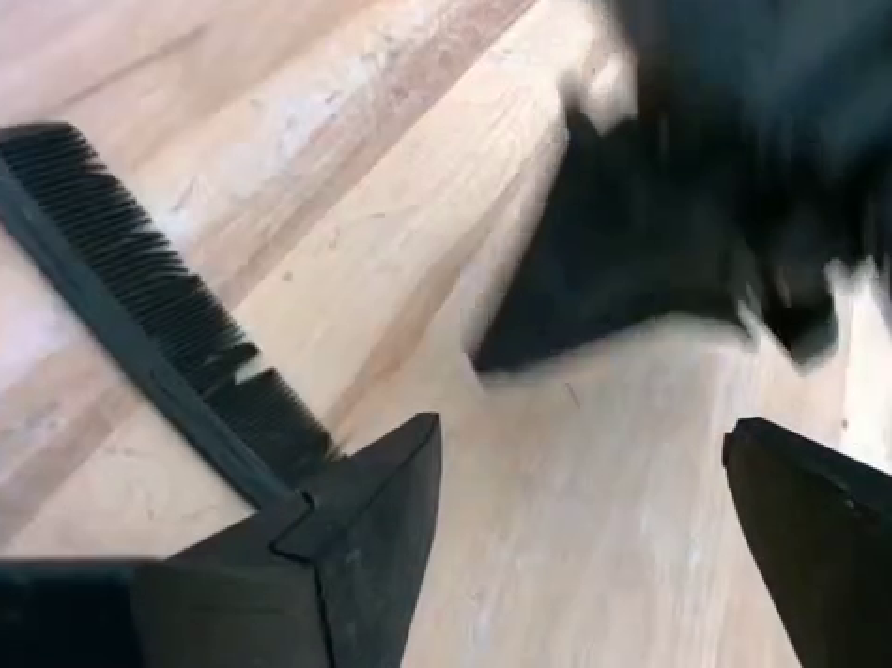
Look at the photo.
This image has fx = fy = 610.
Along where the gripper points, the separation between its tips and the black comb at pixel (79, 224) is 6 centimetres.
To be in line with the black comb at pixel (79, 224), the fingertips should slide 12 centimetres to the left.
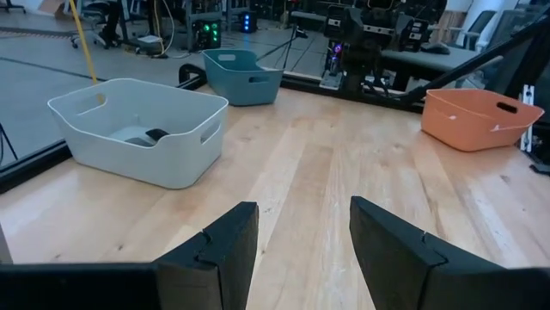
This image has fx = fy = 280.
Along where the gripper points, the separation between its tips and the white bin at pixel (146, 106) is 35 centimetres.
To be in line with the white bin at pixel (146, 106), the fingertips should slide 22 centimetres to the left.
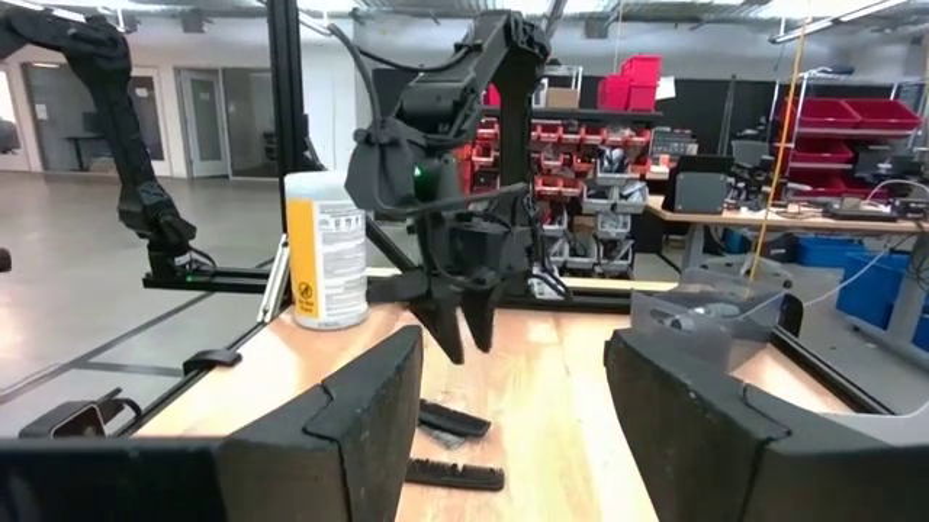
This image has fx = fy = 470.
Along where the gripper points, the separation between its tips and the black comb at pixel (440, 473) is 21 centimetres.
To be in line with the black comb at pixel (440, 473), the fingertips should slide 3 centimetres to the left.
